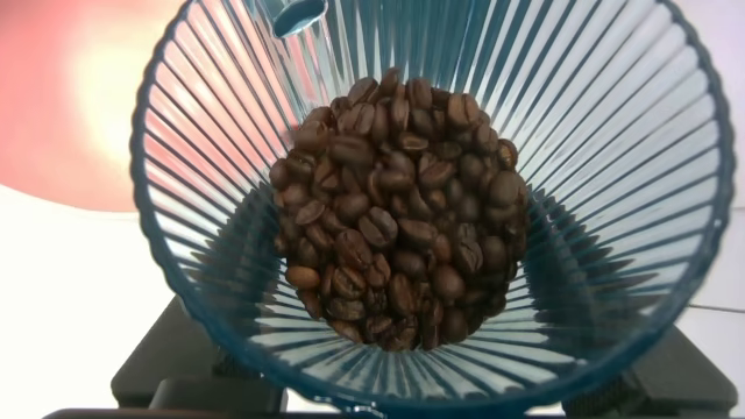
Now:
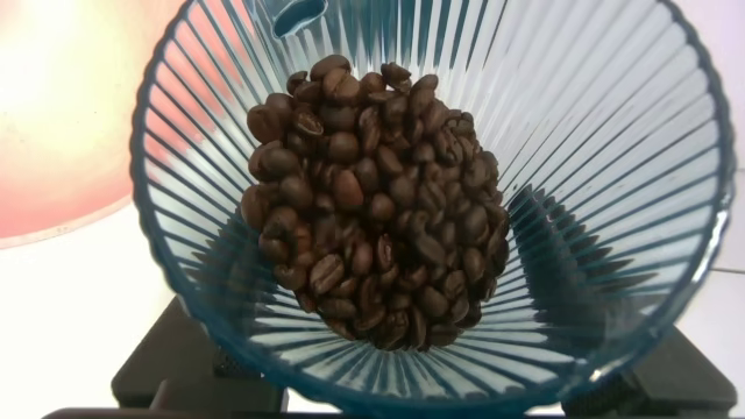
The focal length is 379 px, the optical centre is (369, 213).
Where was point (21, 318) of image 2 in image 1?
[156, 296]
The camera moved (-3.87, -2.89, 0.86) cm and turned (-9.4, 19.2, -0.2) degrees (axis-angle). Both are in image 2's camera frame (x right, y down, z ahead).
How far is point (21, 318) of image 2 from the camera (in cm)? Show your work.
Same point in image 1: (156, 296)
Lens distortion: small
Without the rotation = (156, 296) rotated by (9.4, -19.2, 0.2) degrees = (-50, 246)
Shift in y = 246 − 318 = -72 px
Pixels from centre = 246 − 213 = 33 px
Depth = (focal length × move down − pixels from centre × move ahead) / shift = (379 × (-2.89) − 33 × 0.86) / (-72) = (-1095.31 − 28.38) / (-72) = -1123.69 / (-72) = 15.6 cm
